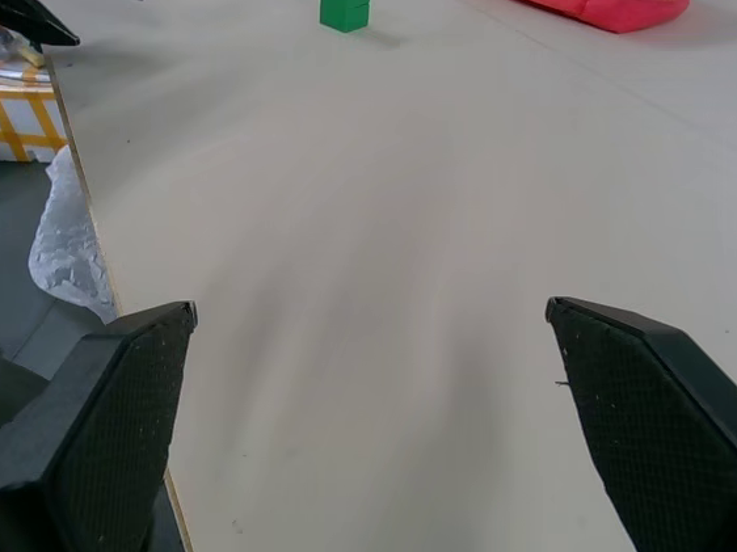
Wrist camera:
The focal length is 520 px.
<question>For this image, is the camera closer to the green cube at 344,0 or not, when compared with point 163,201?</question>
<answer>No.</answer>
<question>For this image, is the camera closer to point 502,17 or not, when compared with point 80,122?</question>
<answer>No.</answer>
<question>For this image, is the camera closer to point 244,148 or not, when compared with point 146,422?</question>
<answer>No.</answer>
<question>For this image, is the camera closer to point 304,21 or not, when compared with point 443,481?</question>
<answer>No.</answer>
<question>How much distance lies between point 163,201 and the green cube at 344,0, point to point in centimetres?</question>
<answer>26.1cm.</answer>
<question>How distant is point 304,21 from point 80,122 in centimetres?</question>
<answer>22.5cm.</answer>
